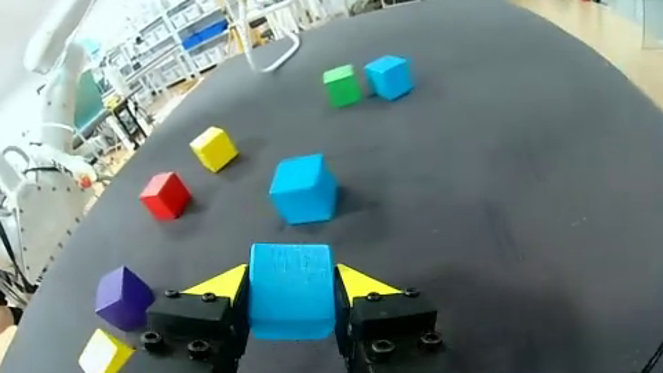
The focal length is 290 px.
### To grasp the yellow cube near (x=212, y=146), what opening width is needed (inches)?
1.3 in

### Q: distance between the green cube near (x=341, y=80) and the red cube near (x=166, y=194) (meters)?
0.189 m

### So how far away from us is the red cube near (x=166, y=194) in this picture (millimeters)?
231 mm

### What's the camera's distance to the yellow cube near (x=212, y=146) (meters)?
0.265 m

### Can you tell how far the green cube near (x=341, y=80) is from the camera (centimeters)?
26.5 cm

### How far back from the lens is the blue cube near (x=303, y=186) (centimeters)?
16.3 cm

